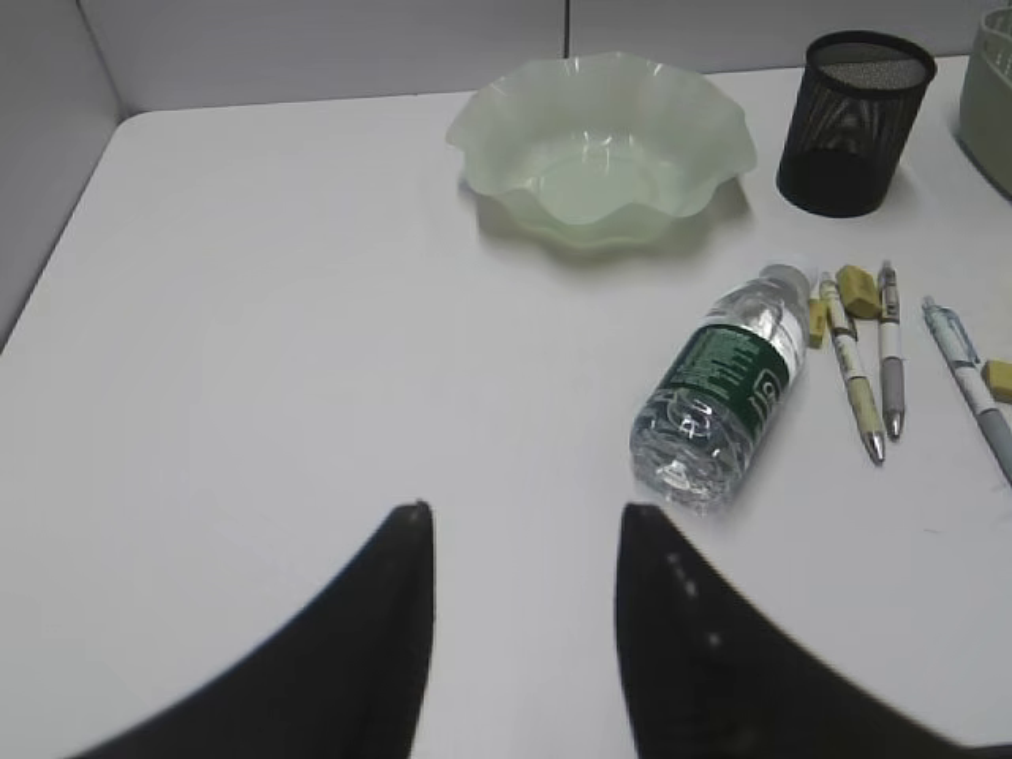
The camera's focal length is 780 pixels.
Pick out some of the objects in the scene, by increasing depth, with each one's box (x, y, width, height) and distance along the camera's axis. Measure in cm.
plastic water bottle: [629, 264, 182, 250]; 37.1 cm
pen: [819, 274, 67, 191]; 42.5 cm
small yellow block: [982, 361, 30, 42]; 43.9 cm
pen: [878, 261, 28, 179]; 44.1 cm
pen: [922, 297, 90, 187]; 46.3 cm
small yellow block: [808, 299, 21, 50]; 48.1 cm
small yellow block: [836, 266, 45, 53]; 48.5 cm
black mesh pen holder: [776, 32, 160, 185]; 49.7 cm
gray-green container: [960, 8, 52, 186]; 56.7 cm
pale green bowl: [447, 52, 309, 196]; 62.1 cm

